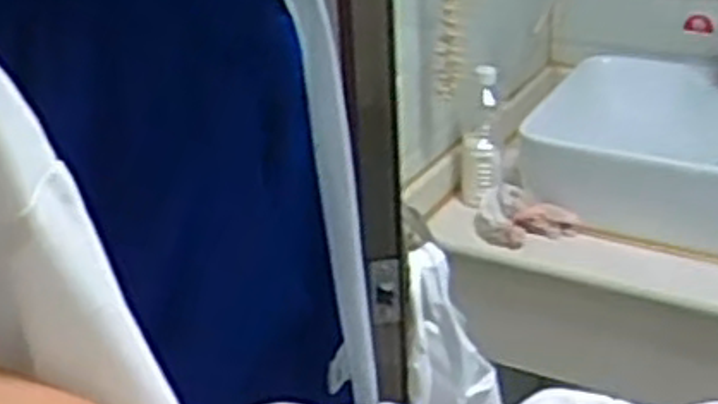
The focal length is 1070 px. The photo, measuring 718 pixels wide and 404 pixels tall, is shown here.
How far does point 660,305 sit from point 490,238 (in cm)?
25.5

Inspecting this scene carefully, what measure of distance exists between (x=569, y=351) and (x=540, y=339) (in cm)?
4.8

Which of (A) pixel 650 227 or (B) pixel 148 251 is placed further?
(A) pixel 650 227

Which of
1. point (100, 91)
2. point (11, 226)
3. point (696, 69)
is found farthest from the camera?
point (696, 69)

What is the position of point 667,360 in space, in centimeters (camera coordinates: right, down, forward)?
(42.7, 21.9, 146.7)

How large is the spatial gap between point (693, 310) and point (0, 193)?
1295mm

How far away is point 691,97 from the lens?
5.558 feet

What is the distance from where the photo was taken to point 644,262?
1.494m

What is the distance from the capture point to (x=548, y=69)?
6.534 ft

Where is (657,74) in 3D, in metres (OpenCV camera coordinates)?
(0.497, -0.212, 1.758)

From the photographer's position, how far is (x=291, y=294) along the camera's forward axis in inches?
19.64

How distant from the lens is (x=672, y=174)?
4.954ft

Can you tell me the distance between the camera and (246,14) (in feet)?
1.428

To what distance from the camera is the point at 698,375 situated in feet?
4.784

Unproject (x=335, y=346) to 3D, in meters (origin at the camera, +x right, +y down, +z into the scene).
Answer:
(-0.011, 0.068, 0.508)

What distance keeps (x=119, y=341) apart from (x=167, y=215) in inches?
6.67

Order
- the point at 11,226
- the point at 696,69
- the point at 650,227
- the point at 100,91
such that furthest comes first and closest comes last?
1. the point at 696,69
2. the point at 650,227
3. the point at 100,91
4. the point at 11,226

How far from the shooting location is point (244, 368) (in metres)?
0.500

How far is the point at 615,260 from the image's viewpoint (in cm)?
150.3

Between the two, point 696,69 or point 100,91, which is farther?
point 696,69

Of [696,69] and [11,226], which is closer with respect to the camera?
[11,226]

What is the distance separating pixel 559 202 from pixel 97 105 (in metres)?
1.156

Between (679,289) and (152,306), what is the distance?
1.112m
